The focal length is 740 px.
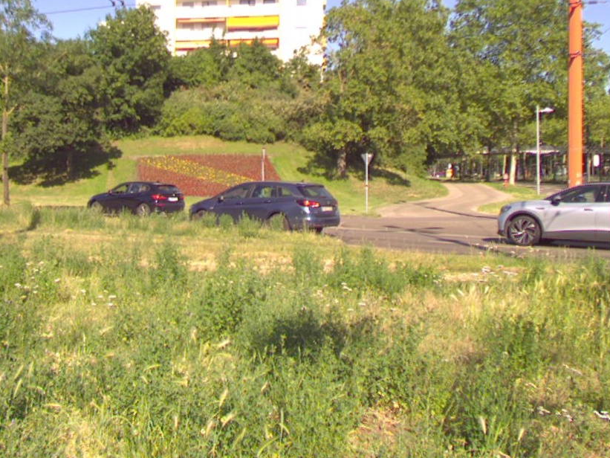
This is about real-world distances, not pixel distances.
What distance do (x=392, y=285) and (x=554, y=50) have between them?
69022mm

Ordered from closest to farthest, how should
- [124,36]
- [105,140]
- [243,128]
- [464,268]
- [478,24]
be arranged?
1. [464,268]
2. [105,140]
3. [124,36]
4. [243,128]
5. [478,24]

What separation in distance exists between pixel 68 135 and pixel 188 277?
36413 mm

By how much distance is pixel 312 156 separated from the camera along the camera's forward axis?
5262 cm

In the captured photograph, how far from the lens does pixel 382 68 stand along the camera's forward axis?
46.1 meters

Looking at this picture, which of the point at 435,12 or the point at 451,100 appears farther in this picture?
the point at 435,12

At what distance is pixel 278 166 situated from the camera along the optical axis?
5008 cm

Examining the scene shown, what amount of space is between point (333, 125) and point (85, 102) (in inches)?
609

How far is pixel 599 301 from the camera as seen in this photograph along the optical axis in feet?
24.5

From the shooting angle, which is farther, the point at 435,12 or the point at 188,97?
the point at 435,12

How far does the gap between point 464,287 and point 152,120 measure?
4515cm

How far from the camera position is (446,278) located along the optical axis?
10.4 meters

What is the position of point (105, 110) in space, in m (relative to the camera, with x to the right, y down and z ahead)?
(-12.52, -7.21, 45.13)

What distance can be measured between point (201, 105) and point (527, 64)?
34.4 m

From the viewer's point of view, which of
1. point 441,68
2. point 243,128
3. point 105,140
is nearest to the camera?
point 105,140

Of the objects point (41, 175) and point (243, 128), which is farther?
point (243, 128)

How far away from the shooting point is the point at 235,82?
59.9 meters

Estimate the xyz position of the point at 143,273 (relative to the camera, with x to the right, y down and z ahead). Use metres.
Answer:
(-2.15, 0.59, 9.76)

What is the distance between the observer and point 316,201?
62.7 feet

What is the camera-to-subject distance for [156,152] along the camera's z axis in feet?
167

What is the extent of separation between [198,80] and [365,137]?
13702 mm

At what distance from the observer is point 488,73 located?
74.2 meters

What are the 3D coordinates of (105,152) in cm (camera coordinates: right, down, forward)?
(-1255, -466, 4534)
